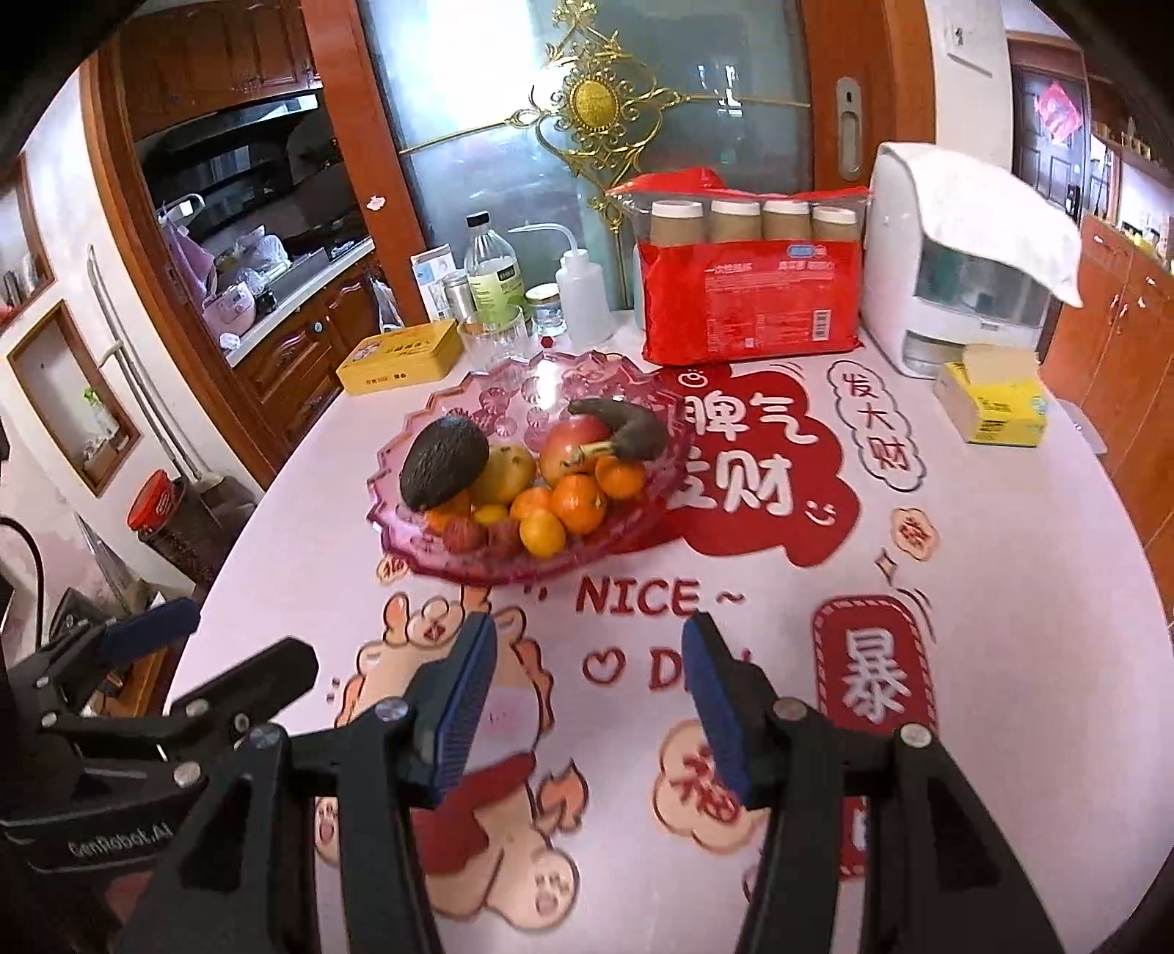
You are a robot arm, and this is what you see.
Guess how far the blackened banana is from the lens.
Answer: About 12.8 inches
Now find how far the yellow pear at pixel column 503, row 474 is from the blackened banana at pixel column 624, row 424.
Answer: About 4.2 inches
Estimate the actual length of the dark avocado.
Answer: About 3.1 inches
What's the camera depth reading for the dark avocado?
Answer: About 12.1 inches
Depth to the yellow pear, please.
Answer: About 14.2 inches
